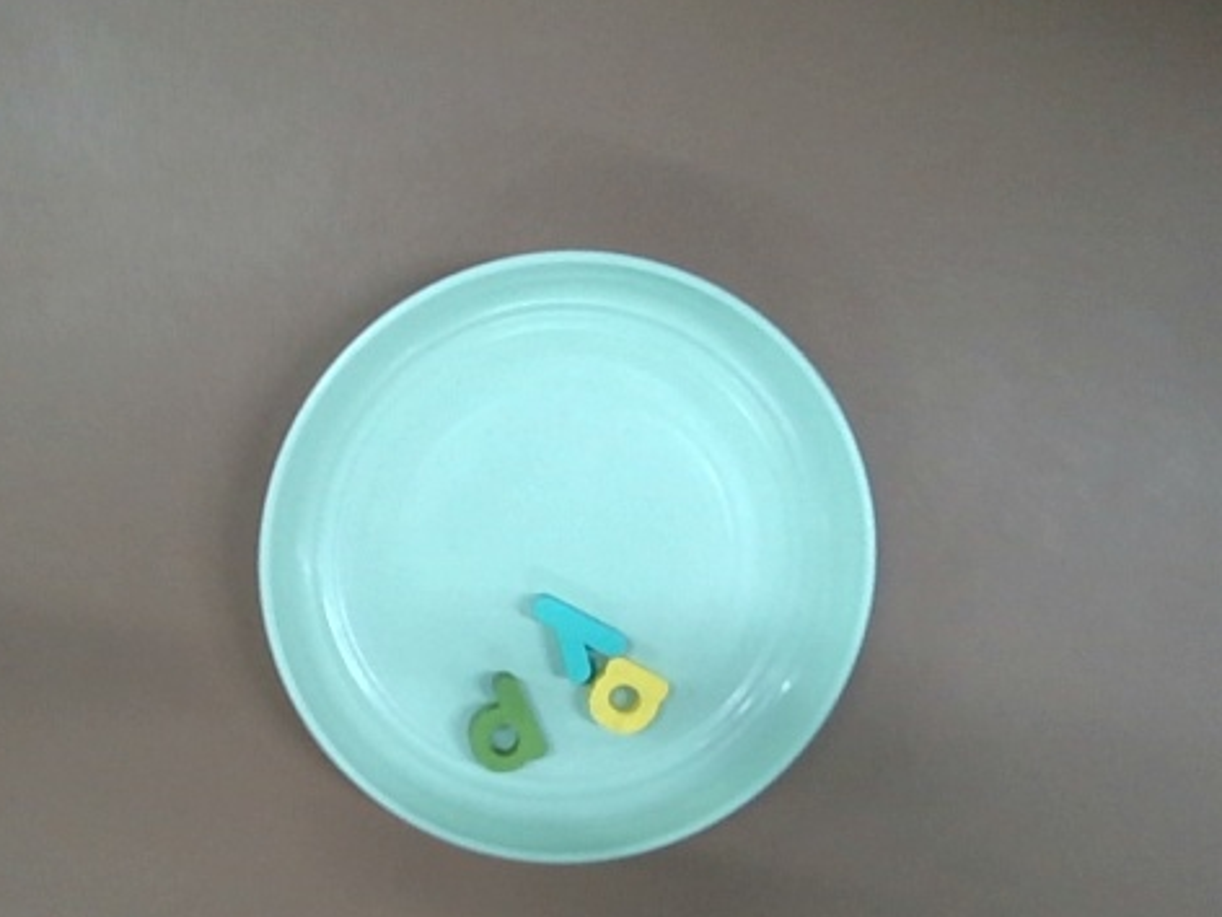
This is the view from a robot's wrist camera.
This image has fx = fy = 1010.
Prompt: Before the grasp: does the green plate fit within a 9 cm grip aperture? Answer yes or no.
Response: No

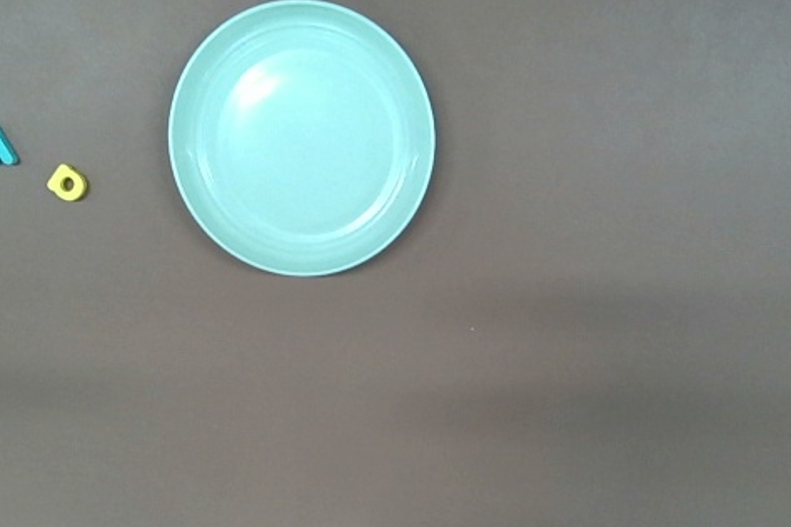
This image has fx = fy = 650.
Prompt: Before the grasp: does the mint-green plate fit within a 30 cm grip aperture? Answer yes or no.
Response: Yes

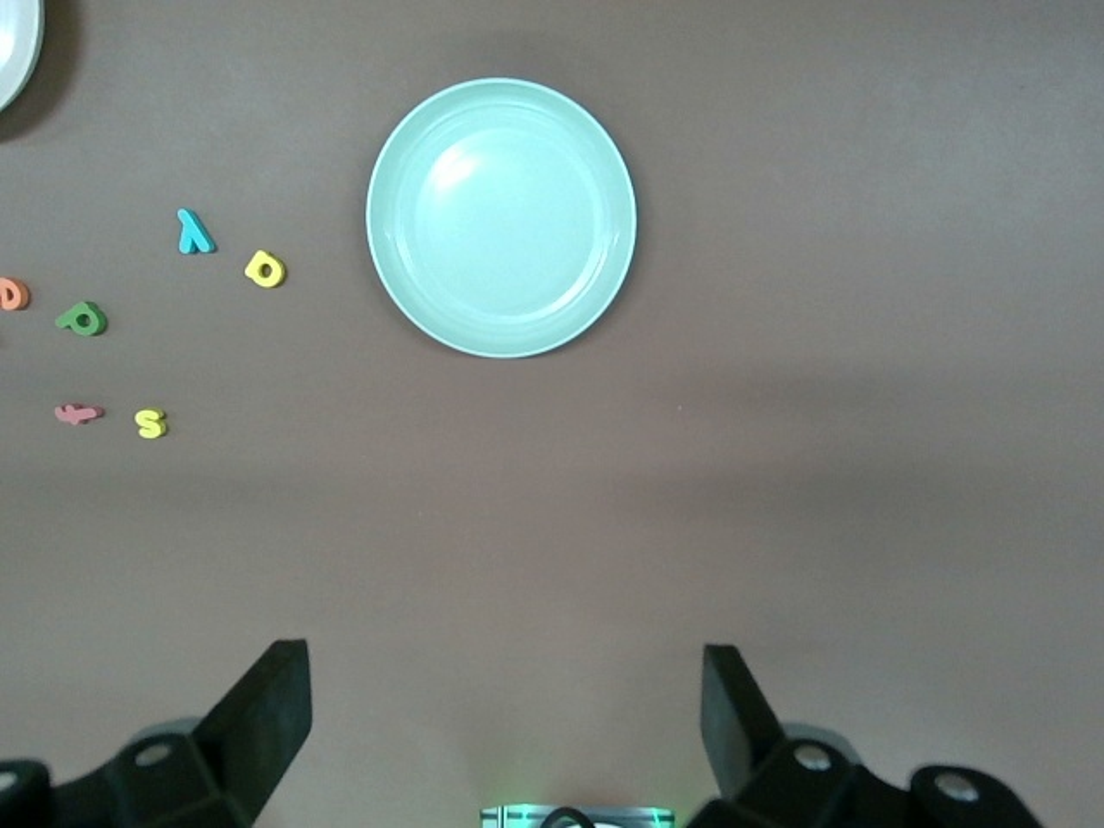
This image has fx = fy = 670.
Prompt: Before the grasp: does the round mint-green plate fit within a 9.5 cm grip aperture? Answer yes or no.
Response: No

